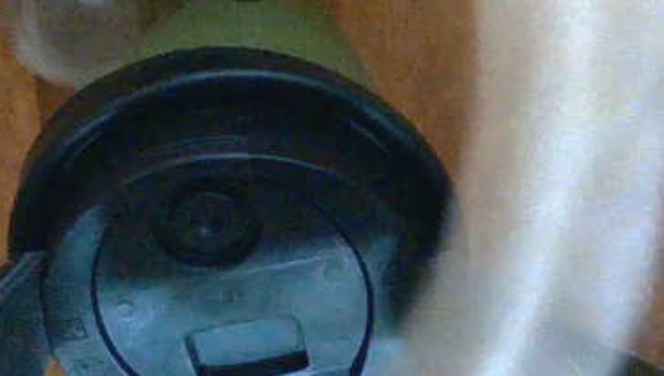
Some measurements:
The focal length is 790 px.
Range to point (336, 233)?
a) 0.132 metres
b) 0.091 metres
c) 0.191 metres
a
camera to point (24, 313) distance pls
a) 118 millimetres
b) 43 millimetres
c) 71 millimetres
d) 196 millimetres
a
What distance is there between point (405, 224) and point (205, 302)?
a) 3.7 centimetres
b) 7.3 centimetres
a
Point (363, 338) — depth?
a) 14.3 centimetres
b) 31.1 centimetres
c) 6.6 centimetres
a
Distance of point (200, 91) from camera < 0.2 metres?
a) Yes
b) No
a
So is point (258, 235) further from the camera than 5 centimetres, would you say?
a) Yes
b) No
a
